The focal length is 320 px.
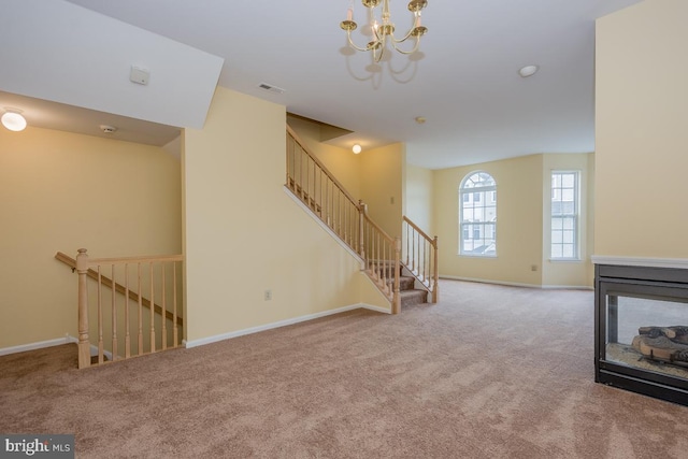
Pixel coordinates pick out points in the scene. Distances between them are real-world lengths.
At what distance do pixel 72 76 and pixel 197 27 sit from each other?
1.07 m

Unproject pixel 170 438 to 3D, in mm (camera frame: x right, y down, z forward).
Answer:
(-987, 1186, 1817)

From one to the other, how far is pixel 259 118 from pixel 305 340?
265 centimetres

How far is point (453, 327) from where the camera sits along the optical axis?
12.8 ft

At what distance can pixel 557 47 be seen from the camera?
2.77 meters

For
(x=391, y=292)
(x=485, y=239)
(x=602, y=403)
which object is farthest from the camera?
(x=485, y=239)

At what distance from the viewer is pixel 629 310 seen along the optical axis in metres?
2.30

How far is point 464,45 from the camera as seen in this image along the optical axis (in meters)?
2.74

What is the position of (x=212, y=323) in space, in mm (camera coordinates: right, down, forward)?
(-1426, 1012, 3461)

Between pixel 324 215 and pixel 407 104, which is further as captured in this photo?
pixel 324 215

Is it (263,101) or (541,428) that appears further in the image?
(263,101)

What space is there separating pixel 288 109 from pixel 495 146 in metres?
4.07

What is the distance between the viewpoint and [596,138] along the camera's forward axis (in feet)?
7.80

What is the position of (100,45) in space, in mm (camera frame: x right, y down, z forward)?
(-1874, -1415, 2461)

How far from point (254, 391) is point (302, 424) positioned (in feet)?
1.88

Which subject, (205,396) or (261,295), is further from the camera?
(261,295)

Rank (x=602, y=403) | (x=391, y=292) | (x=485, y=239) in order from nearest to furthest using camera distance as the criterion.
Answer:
(x=602, y=403) < (x=391, y=292) < (x=485, y=239)

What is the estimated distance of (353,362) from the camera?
113 inches

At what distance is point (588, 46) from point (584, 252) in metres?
5.12

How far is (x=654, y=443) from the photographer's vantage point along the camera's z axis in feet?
5.71

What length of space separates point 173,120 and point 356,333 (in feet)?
9.79

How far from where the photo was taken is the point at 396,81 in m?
3.40

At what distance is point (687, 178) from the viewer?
81.2 inches
